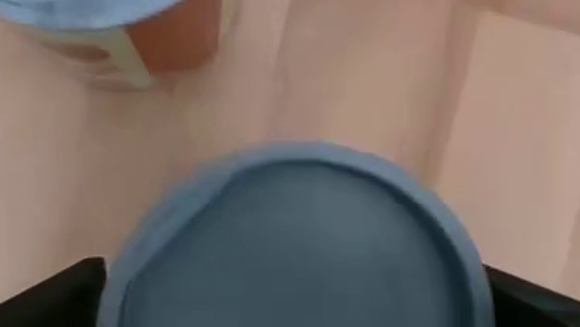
[request] Can you tell how far pixel x=146, y=207 is from the camera?
A. 0.245 m B. 0.071 m C. 0.132 m
[reply] C
[request] What depth would a depth sensor at the camera report for the can at pixel x=302, y=303?
A. 0.048 m B. 0.084 m
[reply] B
[request] Is pixel x=177, y=306 nearer the camera than pixel x=273, y=45 is?
A. Yes B. No
[reply] A
